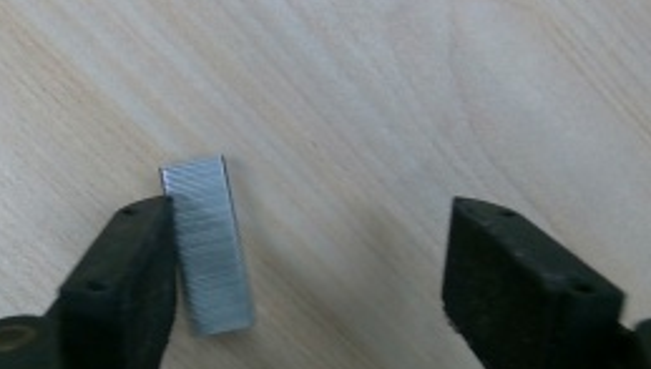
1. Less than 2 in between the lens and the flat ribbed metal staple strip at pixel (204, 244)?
no
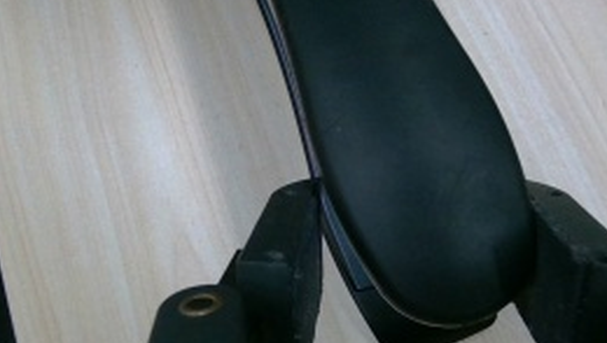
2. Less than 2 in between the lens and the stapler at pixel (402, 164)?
no
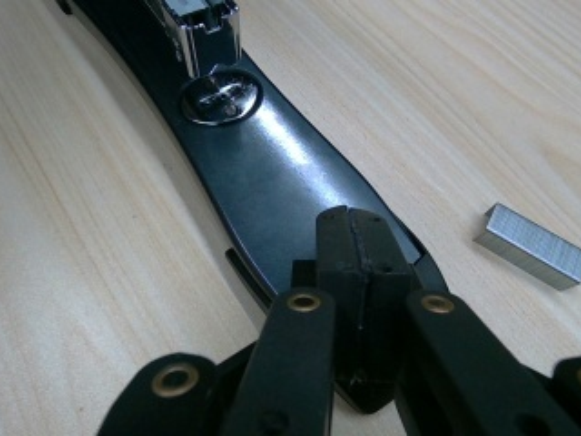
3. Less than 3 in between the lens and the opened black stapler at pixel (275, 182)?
no
